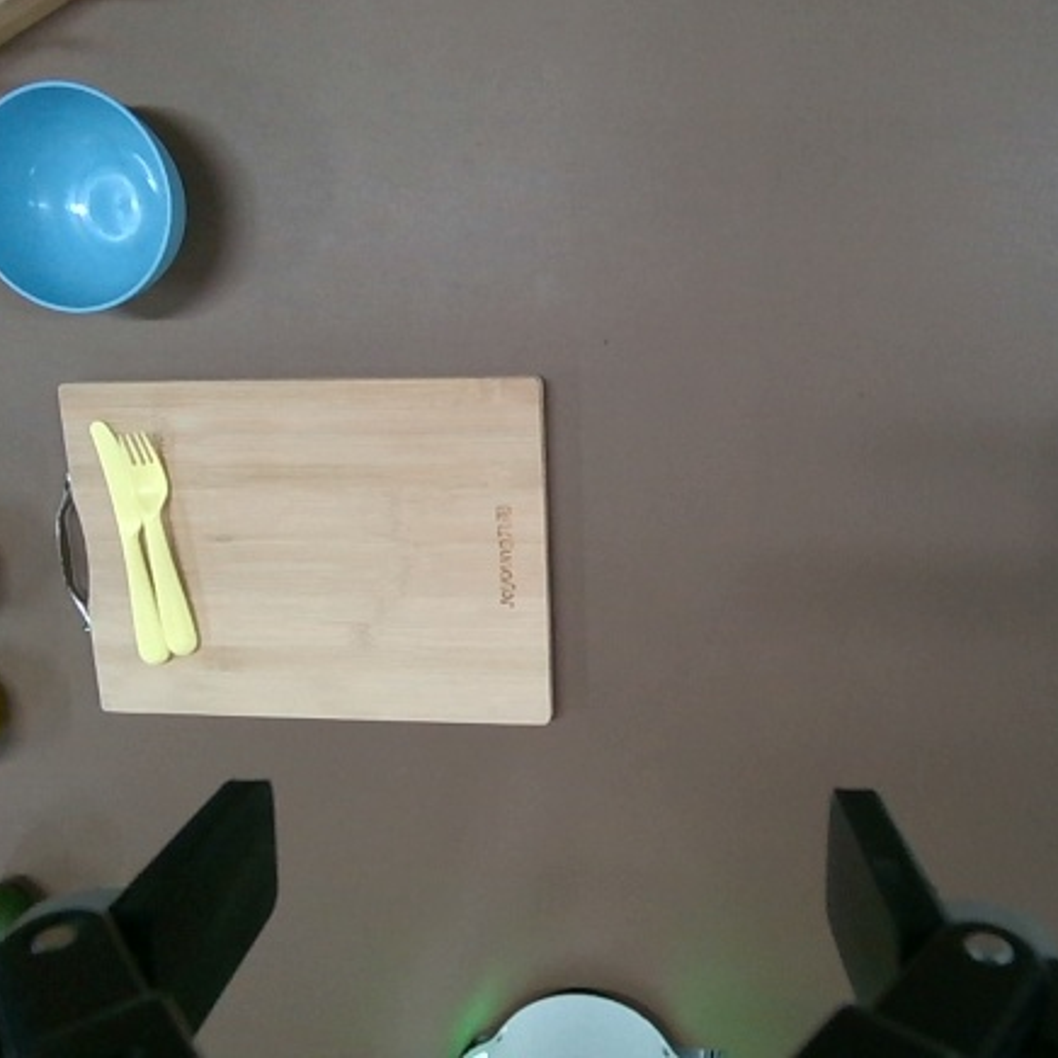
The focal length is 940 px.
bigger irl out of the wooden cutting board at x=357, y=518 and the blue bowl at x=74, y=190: the wooden cutting board
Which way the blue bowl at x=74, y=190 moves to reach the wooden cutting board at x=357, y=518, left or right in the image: right.
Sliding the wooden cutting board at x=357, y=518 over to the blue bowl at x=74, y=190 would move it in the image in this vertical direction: up.
